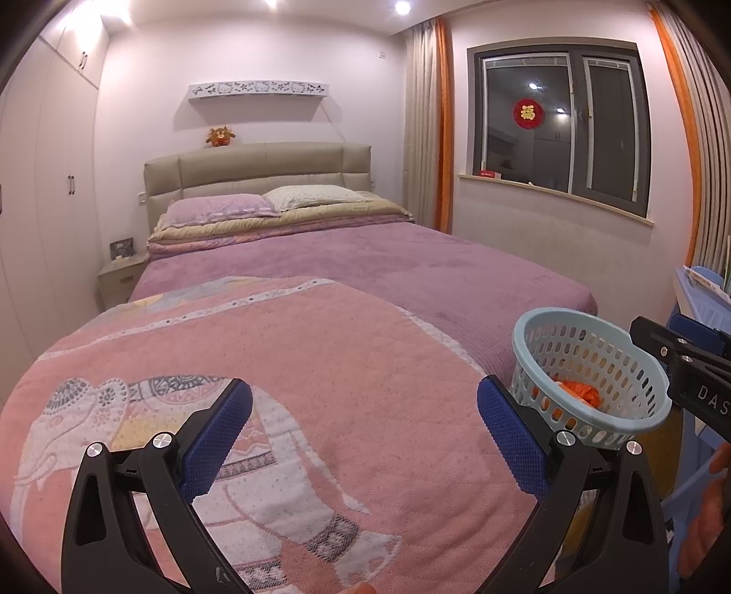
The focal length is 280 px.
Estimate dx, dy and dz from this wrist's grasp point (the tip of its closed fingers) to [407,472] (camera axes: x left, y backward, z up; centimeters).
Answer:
(-2.6, -2.3, -7.3)

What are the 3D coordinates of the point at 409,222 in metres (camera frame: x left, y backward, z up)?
(-0.320, -2.032, 0.597)

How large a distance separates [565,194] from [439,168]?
1154 mm

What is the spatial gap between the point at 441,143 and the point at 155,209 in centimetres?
238.8

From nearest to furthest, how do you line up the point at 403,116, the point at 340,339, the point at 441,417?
1. the point at 441,417
2. the point at 340,339
3. the point at 403,116

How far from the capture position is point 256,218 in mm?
1471

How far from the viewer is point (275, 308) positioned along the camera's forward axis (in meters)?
0.324

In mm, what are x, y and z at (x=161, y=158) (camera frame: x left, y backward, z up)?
(1506, -1445, 1050)

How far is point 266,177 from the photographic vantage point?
6.232 ft

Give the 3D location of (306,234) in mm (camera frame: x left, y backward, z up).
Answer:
(341, -1536, 384)

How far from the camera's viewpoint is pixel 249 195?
1.576 m

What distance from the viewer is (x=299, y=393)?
0.700 feet

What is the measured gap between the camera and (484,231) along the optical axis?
2.110 m

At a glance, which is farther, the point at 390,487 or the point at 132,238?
the point at 132,238

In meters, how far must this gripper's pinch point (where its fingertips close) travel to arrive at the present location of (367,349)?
0.135

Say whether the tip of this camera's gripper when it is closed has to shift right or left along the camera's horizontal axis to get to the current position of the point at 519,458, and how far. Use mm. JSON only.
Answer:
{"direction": "right", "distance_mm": 47}

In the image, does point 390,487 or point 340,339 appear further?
point 340,339

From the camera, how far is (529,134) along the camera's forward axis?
159.7cm

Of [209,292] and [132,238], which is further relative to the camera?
[132,238]

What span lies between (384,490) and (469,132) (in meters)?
2.566

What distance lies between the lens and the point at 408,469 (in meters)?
0.156

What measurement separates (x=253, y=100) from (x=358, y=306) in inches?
92.16

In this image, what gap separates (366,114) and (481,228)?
1.535 m

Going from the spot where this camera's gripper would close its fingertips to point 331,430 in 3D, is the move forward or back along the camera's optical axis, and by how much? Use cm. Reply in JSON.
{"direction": "forward", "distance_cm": 5.3}

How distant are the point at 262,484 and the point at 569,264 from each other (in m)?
2.034

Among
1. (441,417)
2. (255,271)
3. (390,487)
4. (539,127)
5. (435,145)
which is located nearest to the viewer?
(390,487)

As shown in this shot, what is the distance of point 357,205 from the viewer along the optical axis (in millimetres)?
1786
